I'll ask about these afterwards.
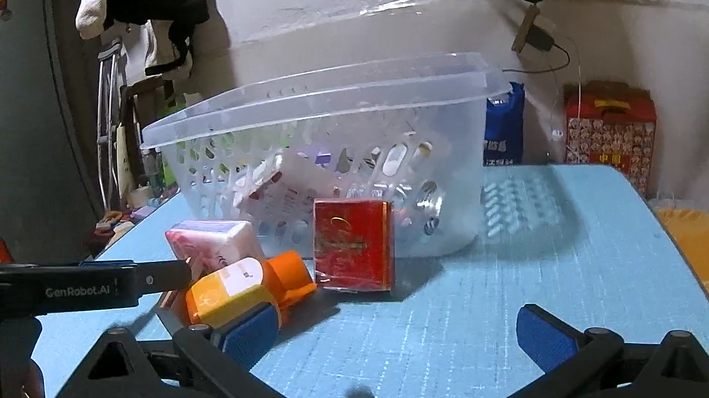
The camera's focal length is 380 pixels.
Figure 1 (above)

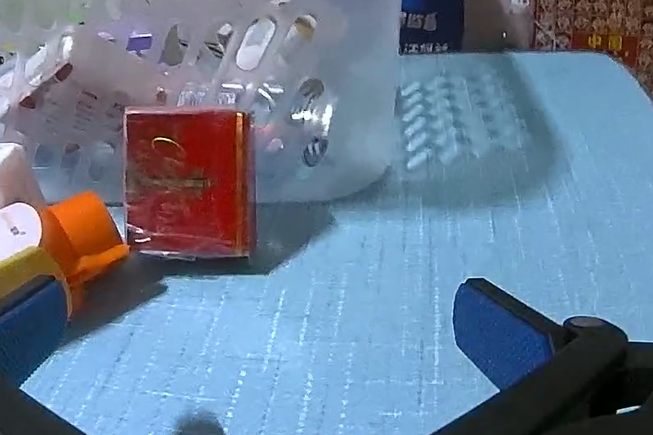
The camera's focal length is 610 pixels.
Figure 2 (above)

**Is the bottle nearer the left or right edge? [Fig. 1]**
Left

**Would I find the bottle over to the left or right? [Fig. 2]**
Left

